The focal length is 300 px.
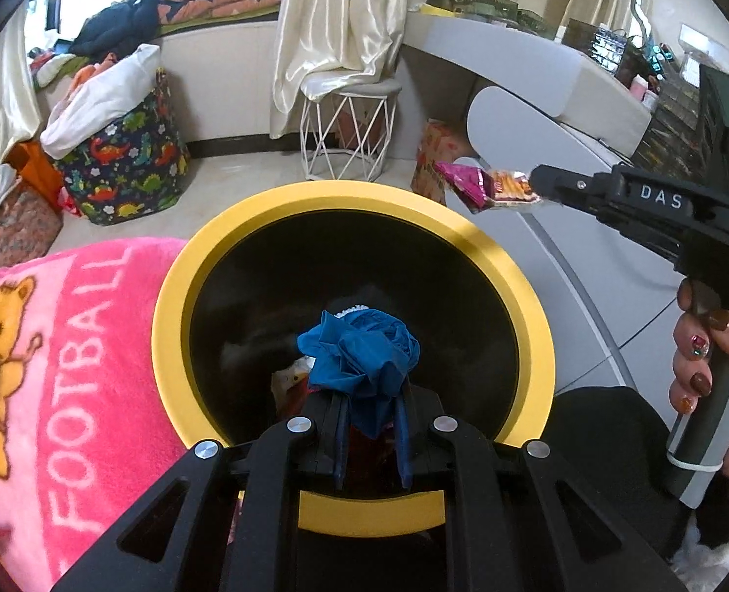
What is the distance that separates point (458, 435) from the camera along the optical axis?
2.85 inches

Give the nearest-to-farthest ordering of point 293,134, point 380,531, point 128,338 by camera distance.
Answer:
1. point 380,531
2. point 128,338
3. point 293,134

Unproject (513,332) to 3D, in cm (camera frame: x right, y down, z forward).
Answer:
(11.7, 2.9, 21.6)

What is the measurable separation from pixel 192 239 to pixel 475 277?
0.235m

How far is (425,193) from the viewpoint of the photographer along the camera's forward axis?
1.100m

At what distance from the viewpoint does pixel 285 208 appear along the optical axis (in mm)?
242

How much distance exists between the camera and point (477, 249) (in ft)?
0.819

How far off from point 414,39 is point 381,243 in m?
0.980

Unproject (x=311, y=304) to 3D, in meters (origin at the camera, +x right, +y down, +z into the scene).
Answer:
(-0.060, 0.009, 0.340)

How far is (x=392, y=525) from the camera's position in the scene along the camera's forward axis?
105 millimetres

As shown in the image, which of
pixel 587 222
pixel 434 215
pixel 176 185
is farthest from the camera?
pixel 176 185

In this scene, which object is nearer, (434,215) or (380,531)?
(380,531)

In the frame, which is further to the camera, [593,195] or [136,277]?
[136,277]

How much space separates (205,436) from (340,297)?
0.798ft

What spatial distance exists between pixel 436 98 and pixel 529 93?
89.1 centimetres

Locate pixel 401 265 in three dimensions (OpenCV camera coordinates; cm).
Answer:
(3.8, -3.1, 30.9)

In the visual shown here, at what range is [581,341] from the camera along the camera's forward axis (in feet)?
1.287

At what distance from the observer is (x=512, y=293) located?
223 millimetres

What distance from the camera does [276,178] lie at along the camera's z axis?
1.149 m

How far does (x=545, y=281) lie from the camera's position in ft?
1.536

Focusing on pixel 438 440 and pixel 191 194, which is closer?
pixel 438 440

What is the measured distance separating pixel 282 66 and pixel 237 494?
47.19 inches

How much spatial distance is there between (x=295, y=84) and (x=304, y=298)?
96.6 cm
